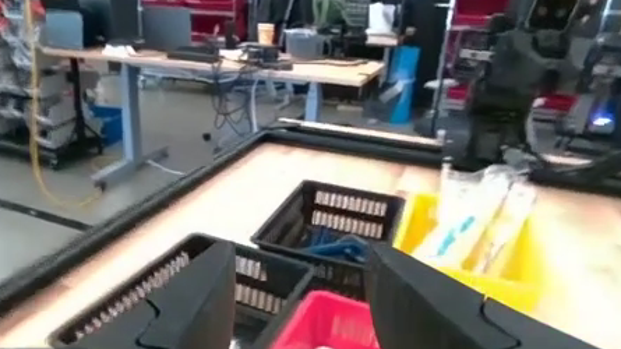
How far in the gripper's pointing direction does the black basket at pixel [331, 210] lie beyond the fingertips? 368 millimetres.
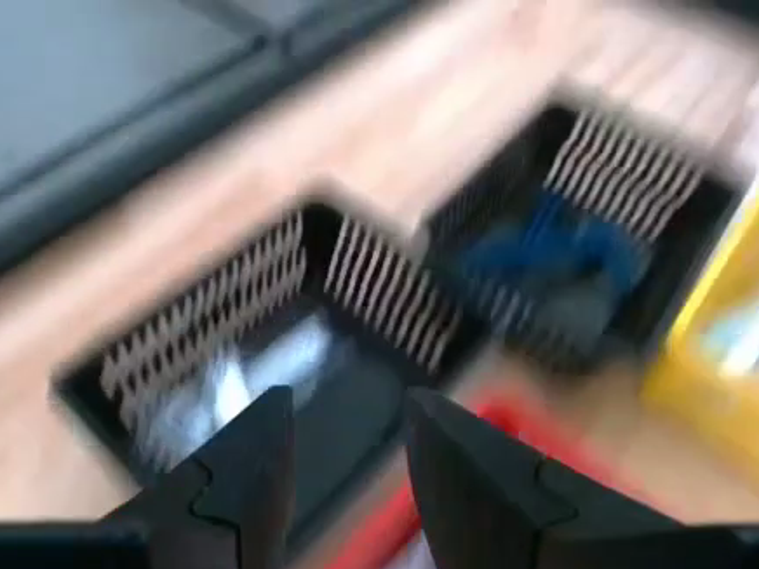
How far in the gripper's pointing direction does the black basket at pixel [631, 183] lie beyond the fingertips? 241 millimetres.
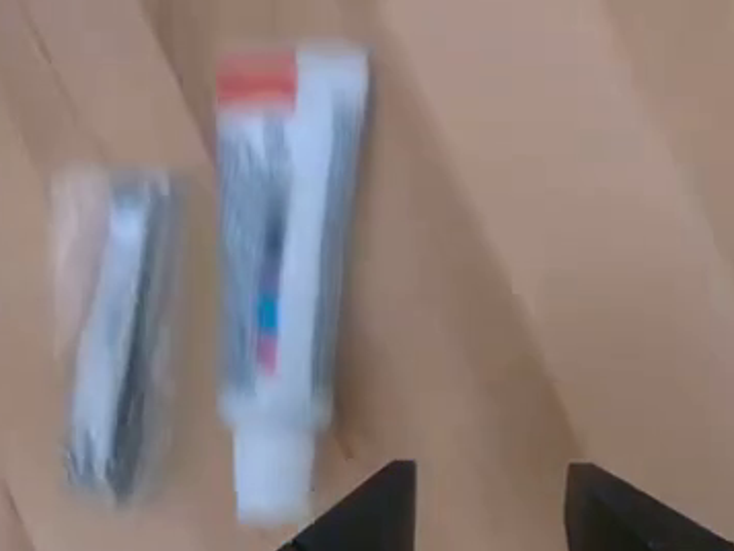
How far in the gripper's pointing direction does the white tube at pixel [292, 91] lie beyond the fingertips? 64 millimetres.
